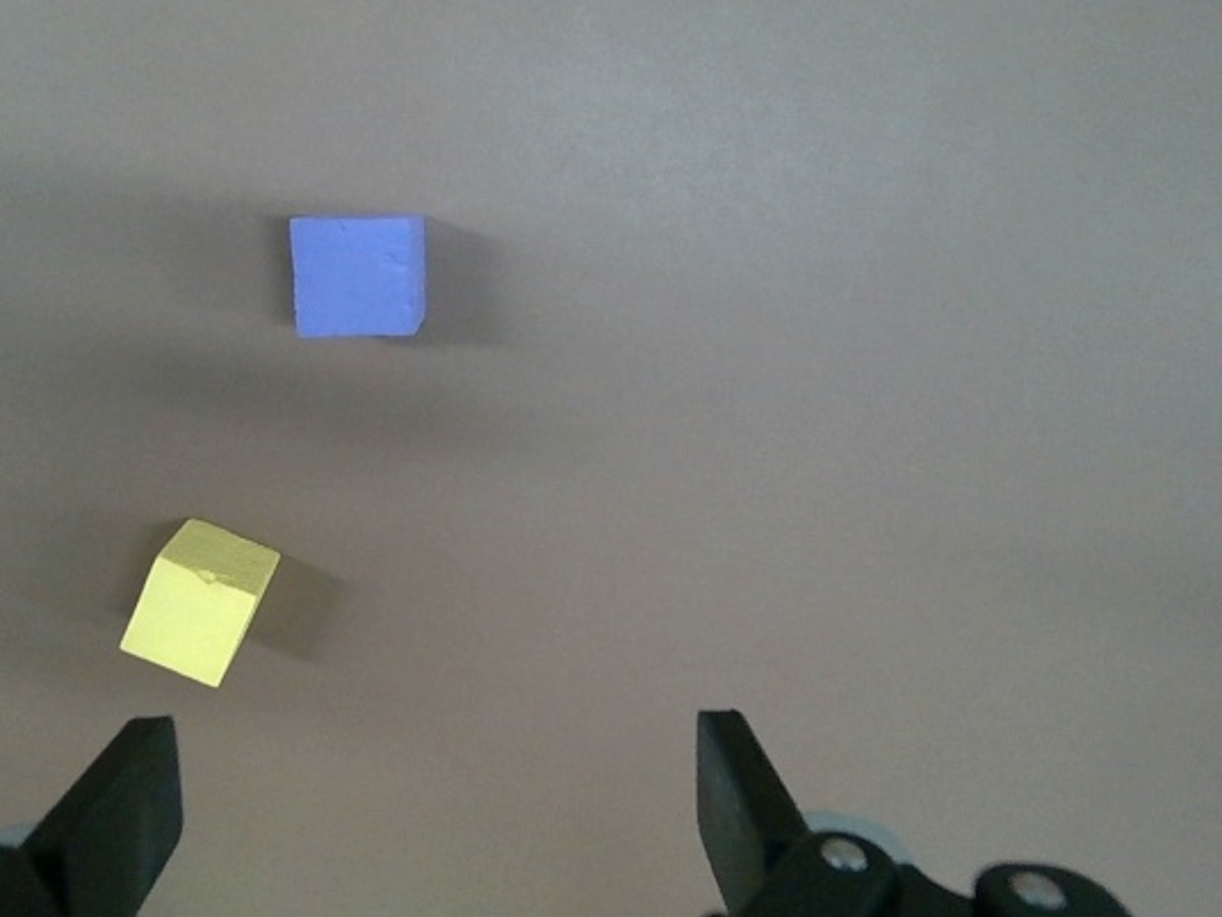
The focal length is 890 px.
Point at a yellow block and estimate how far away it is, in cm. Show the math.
Location: (210, 573)
Edge pixels: (171, 668), (228, 531)
Size in pixels = sqrt((228 - 171)^2 + (668 - 531)^2) = 148 px
Physical size: about 8.2 cm
Distance = focal length * physical size / size in pixels = 890 * 8.2 / 148 = 49.3 cm
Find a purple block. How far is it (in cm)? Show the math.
Location: (359, 265)
Edge pixels: (357, 218), (359, 335)
Size in pixels = sqrt((359 - 357)^2 + (335 - 218)^2) = 117 px
Physical size: about 5.7 cm
Distance = focal length * physical size / size in pixels = 890 * 5.7 / 117 = 43.4 cm
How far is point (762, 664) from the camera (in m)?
0.551
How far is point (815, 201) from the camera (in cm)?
48.0
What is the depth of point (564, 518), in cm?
52.8
